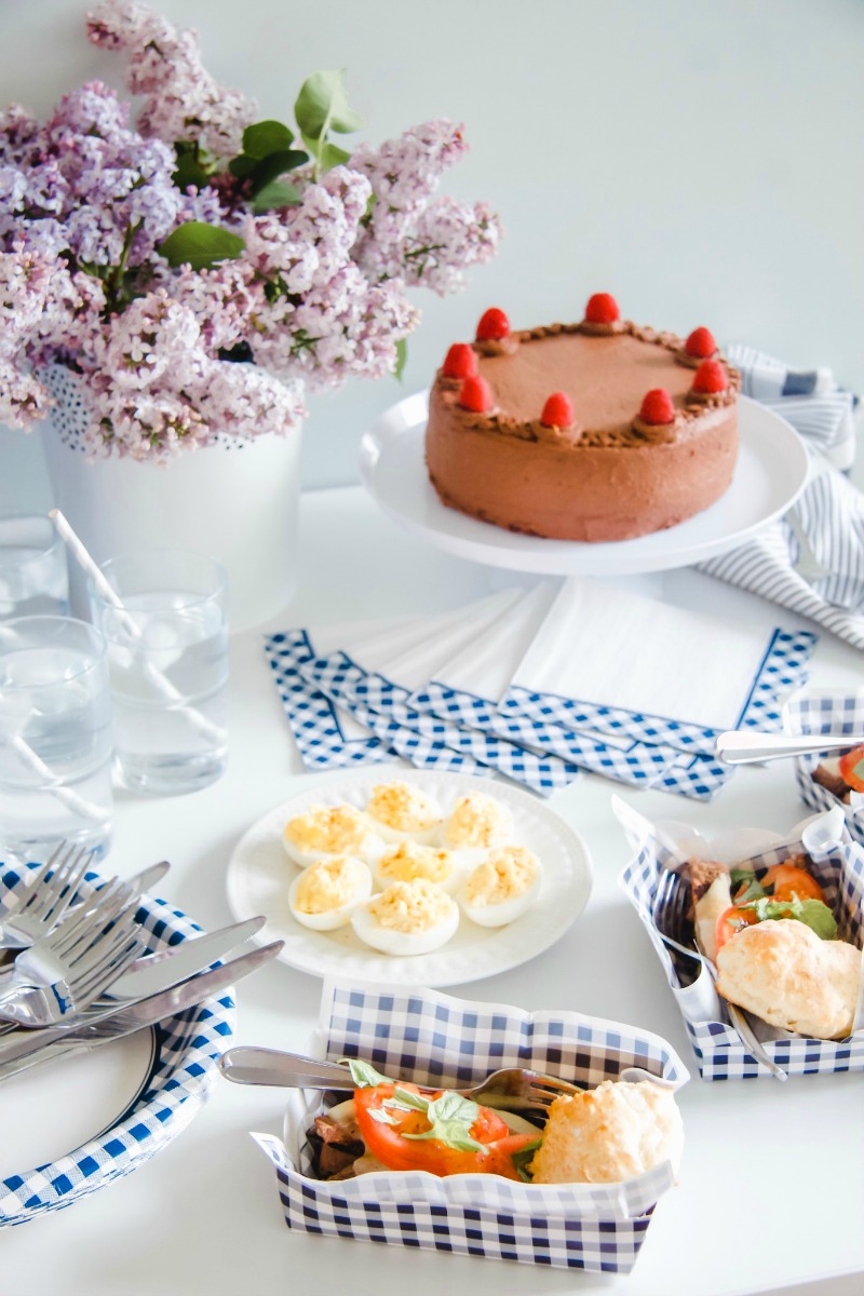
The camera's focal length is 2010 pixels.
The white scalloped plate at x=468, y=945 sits 103.3 centimeters from the camera.
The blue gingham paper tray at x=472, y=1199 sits 84.5 centimeters from the camera.
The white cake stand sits 125.3 centimeters from the camera.
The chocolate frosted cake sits 127.2 centimeters from the camera.
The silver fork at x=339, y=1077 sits 90.3 centimeters from the camera.
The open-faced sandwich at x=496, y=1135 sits 88.5 centimeters from the camera.
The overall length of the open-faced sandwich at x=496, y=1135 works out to 16.4 centimeters.
